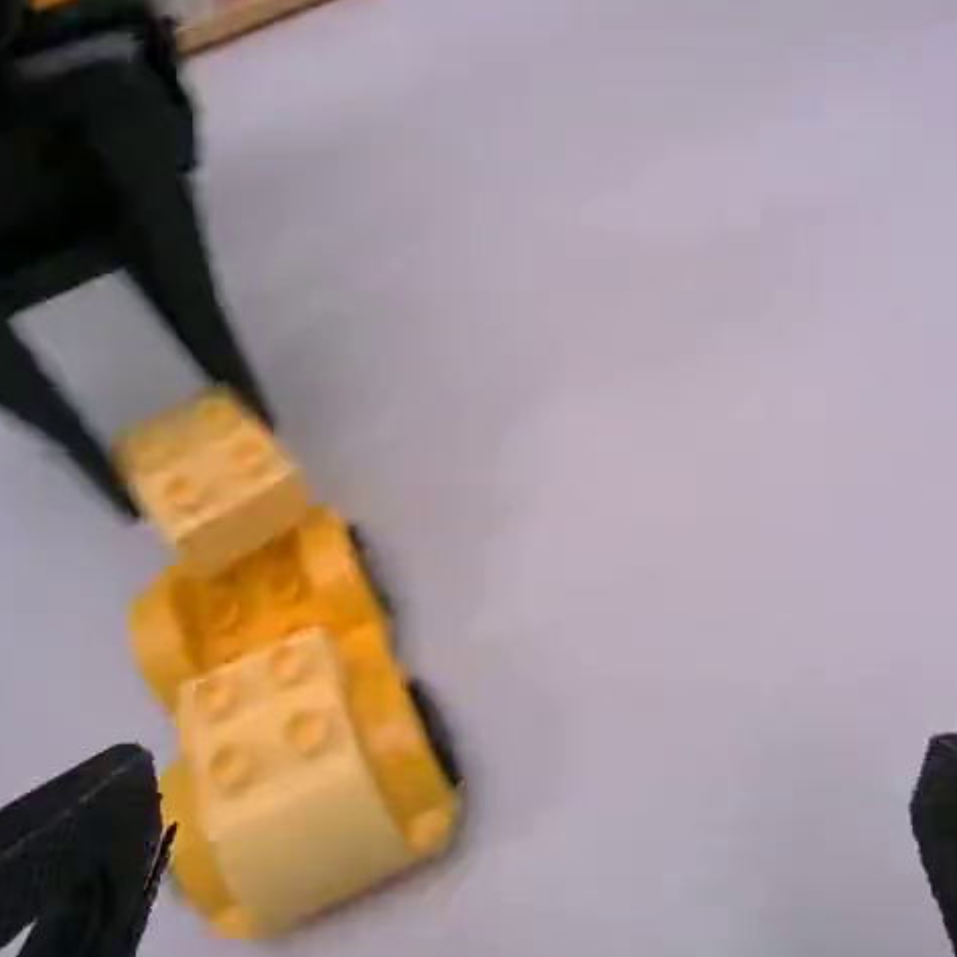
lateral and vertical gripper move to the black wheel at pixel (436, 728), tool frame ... 2.4 cm left, 5.6 cm down
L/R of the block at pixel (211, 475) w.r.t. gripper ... left
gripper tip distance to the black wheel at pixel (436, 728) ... 9.4 cm
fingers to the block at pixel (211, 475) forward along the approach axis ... 9.4 cm
